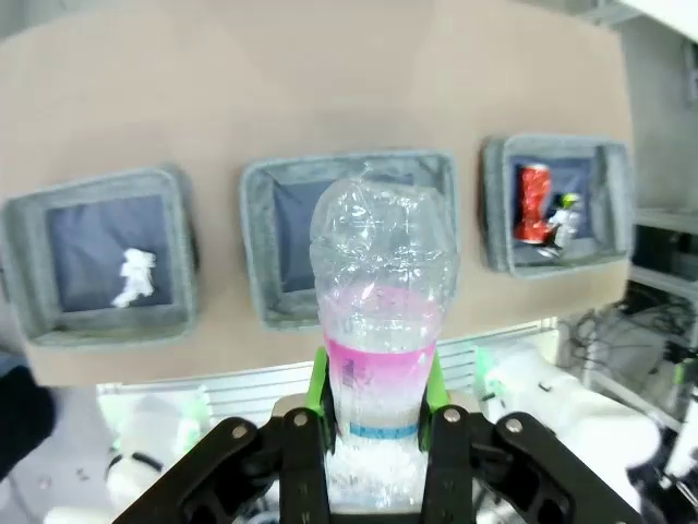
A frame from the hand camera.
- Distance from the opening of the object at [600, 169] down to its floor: 7.5 centimeters
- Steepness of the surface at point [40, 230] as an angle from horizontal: 19 deg
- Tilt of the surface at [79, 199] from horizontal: 19 deg
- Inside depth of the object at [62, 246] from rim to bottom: 8.0 centimeters
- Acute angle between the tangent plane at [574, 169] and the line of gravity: 89 deg
